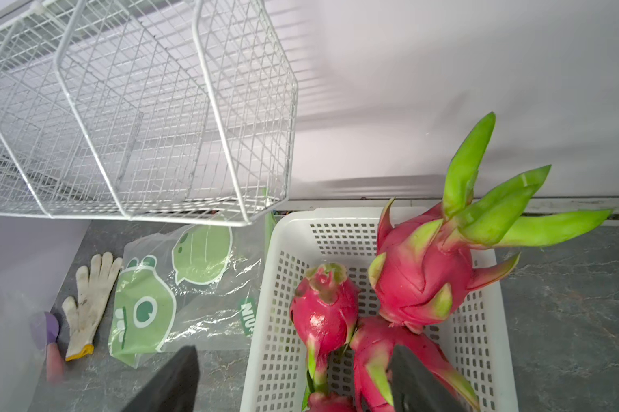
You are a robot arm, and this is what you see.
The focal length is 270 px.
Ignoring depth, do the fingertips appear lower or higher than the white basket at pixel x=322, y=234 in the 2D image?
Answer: The fingertips are lower in the 2D image.
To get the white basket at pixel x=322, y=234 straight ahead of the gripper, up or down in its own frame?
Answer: The gripper should go down.
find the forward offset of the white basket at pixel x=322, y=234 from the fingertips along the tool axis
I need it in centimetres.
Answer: About 27.6 cm along the axis.
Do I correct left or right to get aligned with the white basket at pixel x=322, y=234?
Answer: Easy: right.
